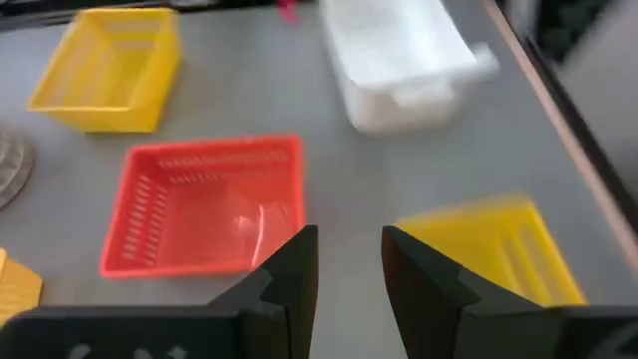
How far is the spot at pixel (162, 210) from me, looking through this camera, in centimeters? The depth is 30.5 centimeters.
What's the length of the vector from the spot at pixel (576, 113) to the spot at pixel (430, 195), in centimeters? ~20.4 centimeters
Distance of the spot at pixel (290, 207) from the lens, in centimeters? 31.5 centimeters from the camera.
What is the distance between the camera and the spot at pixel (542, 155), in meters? Estimated at 0.335 meters.
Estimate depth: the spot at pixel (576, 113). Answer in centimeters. It's 35.8 centimeters away.
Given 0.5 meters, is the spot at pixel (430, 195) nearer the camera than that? yes
